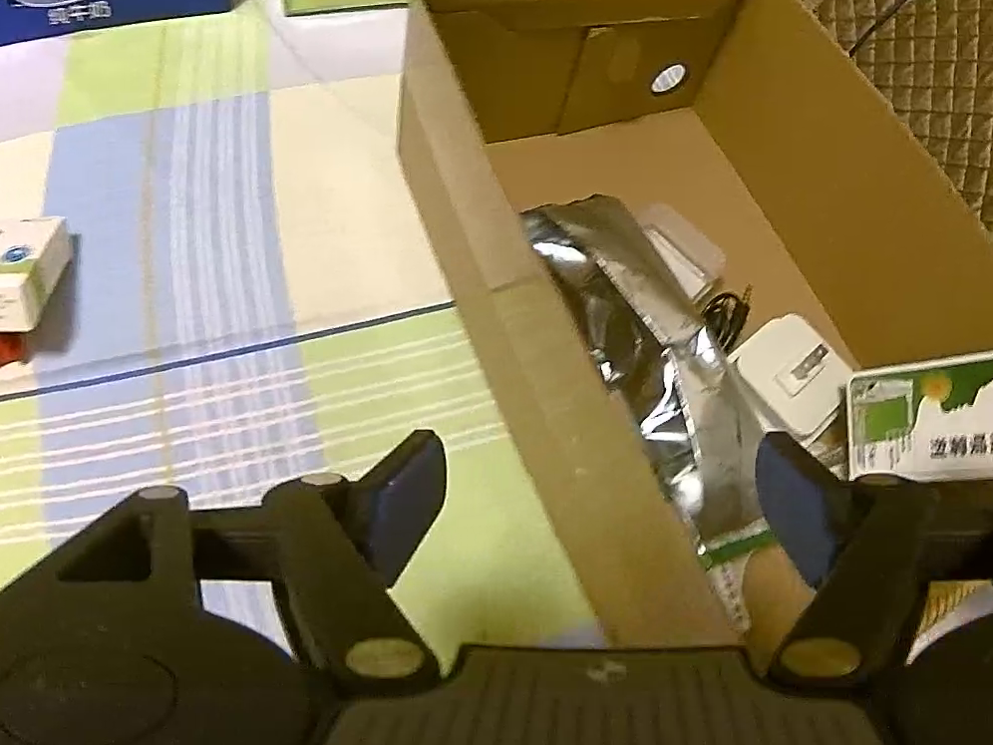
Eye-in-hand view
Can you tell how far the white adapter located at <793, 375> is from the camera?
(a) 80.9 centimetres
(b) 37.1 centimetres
(b) 37.1 centimetres
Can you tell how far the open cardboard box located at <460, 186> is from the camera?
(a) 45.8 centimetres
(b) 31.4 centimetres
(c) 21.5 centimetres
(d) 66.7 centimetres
(b) 31.4 centimetres
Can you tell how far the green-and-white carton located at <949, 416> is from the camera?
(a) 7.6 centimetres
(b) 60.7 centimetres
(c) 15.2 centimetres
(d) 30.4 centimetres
(d) 30.4 centimetres
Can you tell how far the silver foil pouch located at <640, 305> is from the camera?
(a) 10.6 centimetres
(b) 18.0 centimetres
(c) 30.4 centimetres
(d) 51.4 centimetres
(c) 30.4 centimetres
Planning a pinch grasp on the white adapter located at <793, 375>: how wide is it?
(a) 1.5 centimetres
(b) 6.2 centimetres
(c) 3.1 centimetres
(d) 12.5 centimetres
(b) 6.2 centimetres
